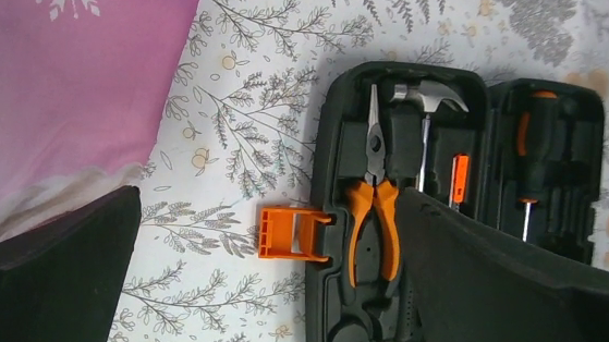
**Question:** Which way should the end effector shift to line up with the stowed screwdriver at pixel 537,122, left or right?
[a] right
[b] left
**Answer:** a

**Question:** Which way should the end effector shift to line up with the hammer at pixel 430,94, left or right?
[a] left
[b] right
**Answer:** b

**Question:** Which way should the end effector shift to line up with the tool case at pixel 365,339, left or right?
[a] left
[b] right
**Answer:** b

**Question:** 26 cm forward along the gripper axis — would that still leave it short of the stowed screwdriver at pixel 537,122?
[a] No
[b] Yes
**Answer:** a

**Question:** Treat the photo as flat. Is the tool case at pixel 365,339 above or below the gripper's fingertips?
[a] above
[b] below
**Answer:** b

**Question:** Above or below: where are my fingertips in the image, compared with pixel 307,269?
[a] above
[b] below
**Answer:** a

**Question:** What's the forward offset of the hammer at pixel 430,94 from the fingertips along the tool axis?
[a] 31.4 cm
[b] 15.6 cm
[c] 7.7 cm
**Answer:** b

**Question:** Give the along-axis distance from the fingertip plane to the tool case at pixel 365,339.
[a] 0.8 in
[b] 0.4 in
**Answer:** b

